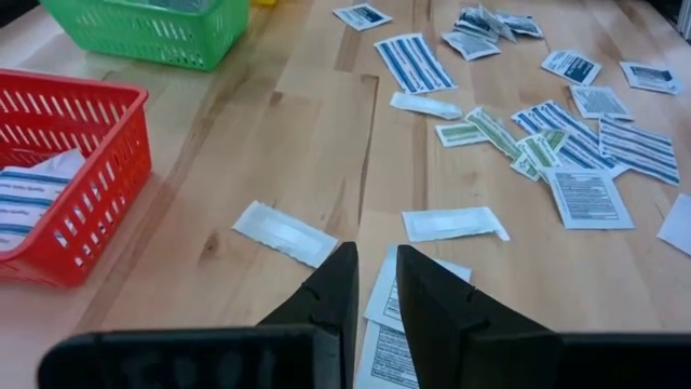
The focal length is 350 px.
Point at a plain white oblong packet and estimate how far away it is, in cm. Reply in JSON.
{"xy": [428, 106], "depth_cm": 29.8}
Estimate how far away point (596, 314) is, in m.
0.19
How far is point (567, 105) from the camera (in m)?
0.32
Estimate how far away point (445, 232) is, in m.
0.22
